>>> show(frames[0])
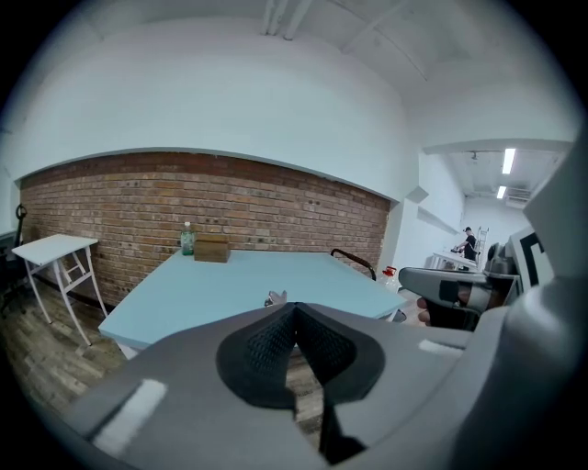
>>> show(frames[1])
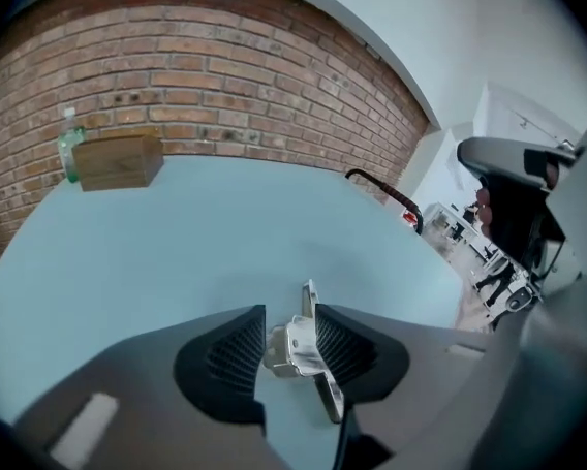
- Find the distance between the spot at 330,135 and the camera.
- The depth is 67 cm.
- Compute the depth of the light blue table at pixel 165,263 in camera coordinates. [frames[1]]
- Close to 17 cm.
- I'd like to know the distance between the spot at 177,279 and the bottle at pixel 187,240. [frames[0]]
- approx 30 cm
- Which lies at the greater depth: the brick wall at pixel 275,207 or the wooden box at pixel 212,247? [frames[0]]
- I'd go with the brick wall.
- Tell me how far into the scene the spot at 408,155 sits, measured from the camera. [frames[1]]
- 108 cm.
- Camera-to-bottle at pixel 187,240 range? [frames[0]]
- Approximately 69 cm.
